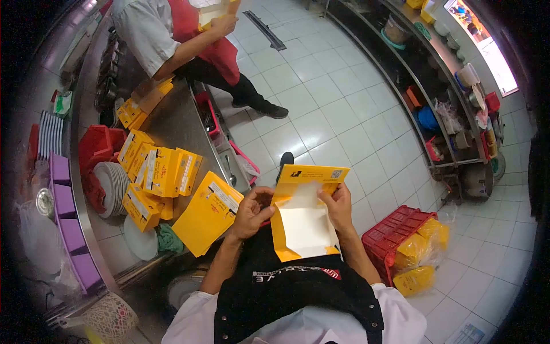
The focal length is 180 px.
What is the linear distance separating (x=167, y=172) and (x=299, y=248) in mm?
442

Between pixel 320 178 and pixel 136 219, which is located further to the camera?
pixel 136 219

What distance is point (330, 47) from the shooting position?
1.466 m

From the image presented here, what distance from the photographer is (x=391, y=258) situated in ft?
3.021

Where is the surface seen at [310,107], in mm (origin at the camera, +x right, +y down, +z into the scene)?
(321, -604, 1467)

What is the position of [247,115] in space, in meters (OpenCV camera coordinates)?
(-0.238, -0.535, 1.492)

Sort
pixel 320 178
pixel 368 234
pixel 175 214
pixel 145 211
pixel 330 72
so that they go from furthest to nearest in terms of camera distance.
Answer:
pixel 330 72 → pixel 368 234 → pixel 175 214 → pixel 145 211 → pixel 320 178

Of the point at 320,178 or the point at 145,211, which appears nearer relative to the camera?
the point at 320,178

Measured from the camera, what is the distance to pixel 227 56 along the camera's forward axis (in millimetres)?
716

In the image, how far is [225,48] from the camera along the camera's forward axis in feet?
2.279

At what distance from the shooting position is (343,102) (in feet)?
4.824

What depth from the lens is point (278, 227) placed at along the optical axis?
1.220ft

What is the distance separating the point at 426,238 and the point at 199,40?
1.618m

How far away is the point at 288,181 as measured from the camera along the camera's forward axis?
0.350 m

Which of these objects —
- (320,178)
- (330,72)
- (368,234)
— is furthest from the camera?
(330,72)

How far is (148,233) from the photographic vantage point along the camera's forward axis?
58.1cm

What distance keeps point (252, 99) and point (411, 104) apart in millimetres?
1622

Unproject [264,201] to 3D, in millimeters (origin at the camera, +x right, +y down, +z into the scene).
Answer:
(-25, 64, 436)

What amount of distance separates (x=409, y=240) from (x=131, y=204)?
1543 millimetres

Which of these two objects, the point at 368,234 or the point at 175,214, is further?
the point at 368,234

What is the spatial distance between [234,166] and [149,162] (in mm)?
562

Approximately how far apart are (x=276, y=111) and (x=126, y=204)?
1.318 m

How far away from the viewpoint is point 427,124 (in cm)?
121.4
